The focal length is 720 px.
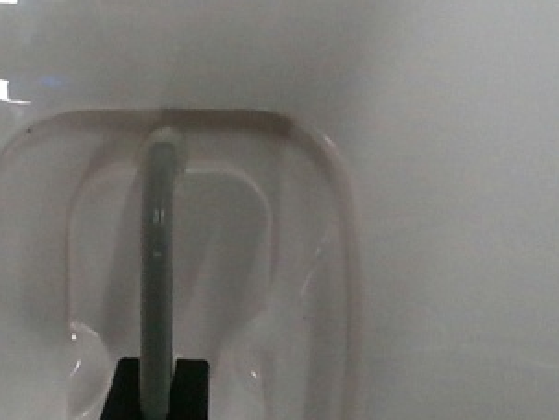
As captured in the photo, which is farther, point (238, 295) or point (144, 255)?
point (238, 295)

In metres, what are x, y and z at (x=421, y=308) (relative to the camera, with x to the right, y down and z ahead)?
(0.050, 0.035, 0.267)

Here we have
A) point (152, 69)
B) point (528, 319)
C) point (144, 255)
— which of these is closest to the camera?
point (144, 255)

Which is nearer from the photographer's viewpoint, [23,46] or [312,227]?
[23,46]

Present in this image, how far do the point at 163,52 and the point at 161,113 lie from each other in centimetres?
1.9

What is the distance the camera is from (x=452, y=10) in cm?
23.7

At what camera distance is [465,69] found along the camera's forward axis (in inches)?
9.68

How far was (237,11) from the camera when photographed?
217 mm

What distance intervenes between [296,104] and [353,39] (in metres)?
0.028

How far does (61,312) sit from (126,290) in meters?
0.022

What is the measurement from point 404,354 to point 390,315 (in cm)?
1.6

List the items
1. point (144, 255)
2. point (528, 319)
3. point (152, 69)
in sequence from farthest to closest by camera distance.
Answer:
point (528, 319) > point (152, 69) > point (144, 255)

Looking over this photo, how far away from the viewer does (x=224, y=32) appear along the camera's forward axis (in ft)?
0.718

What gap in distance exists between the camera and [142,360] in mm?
164

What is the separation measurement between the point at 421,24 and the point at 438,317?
0.105 m

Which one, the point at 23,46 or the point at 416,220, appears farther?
the point at 416,220

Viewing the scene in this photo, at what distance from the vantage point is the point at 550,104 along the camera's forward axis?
255 millimetres

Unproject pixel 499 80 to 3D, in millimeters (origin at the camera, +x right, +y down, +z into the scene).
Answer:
(74, -45, 249)

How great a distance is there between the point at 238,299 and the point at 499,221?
3.87 inches

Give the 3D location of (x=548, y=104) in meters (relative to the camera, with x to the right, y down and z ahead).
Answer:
(0.093, -0.037, 0.255)

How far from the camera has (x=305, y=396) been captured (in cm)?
25.6

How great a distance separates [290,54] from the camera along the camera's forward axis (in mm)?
229

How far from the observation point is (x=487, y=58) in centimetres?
24.6
